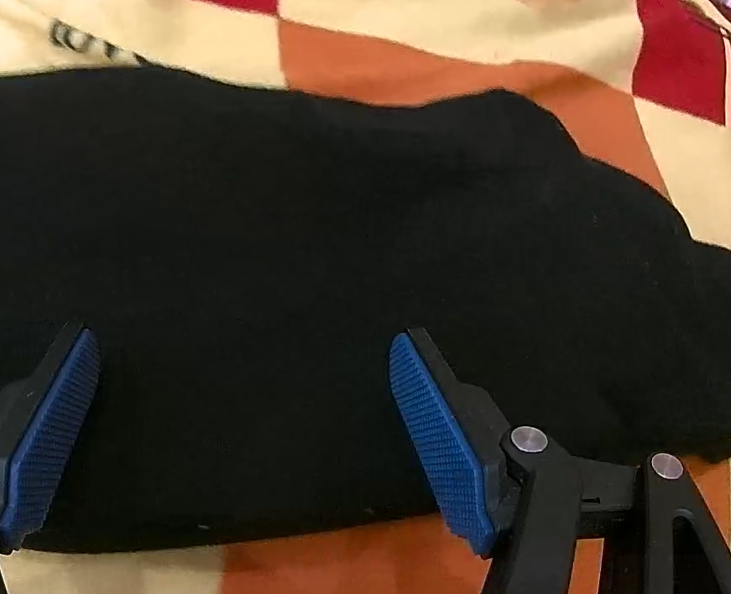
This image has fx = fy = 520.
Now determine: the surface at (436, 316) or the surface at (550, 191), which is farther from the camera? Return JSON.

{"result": "surface at (550, 191)"}

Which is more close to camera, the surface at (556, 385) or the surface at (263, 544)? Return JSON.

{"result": "surface at (263, 544)"}

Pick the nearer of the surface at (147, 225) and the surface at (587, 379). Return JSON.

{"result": "surface at (147, 225)"}

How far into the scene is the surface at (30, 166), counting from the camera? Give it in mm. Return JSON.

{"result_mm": 121}

